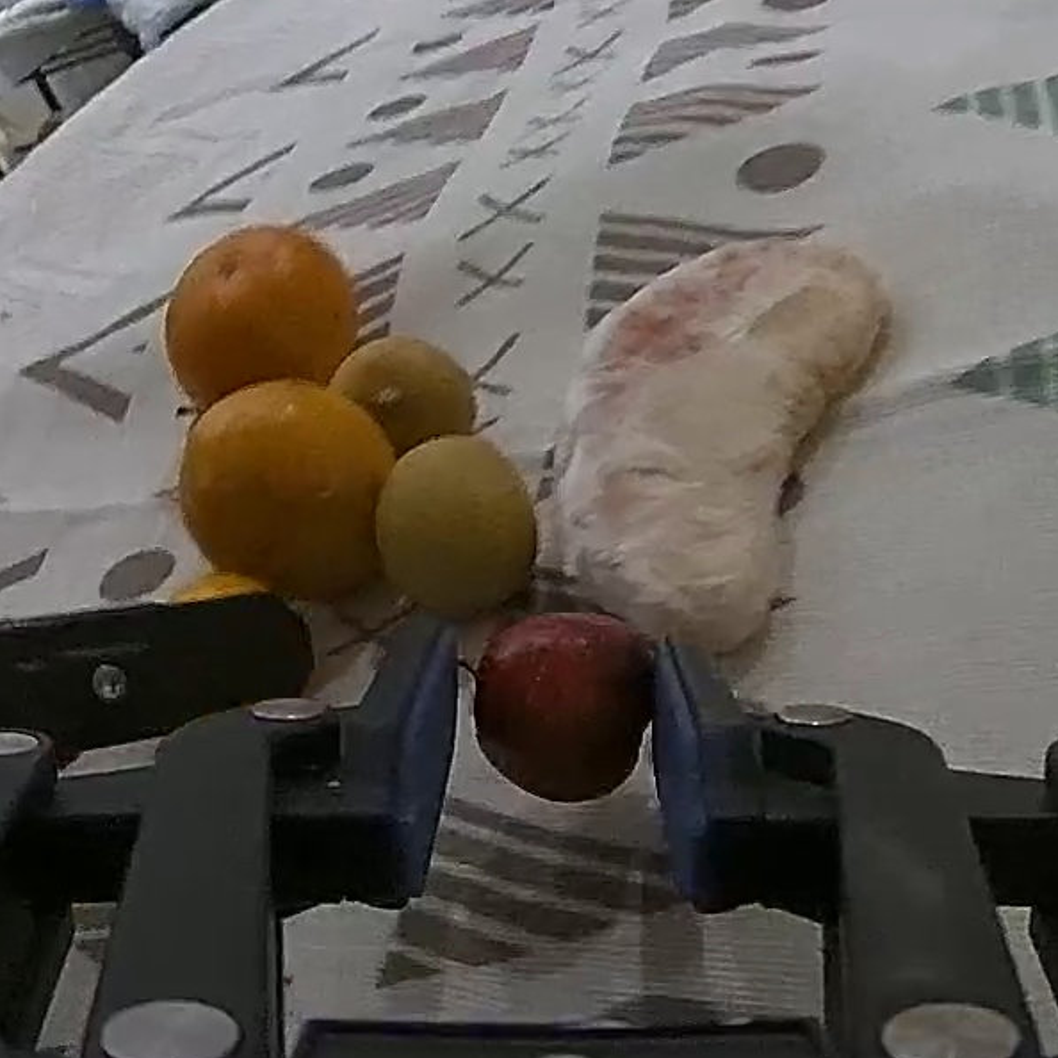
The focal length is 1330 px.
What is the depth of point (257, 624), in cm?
15.2
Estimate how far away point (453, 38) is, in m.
0.426
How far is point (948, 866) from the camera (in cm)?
7.4
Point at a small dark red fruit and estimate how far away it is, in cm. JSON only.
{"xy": [560, 683], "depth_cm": 12.5}
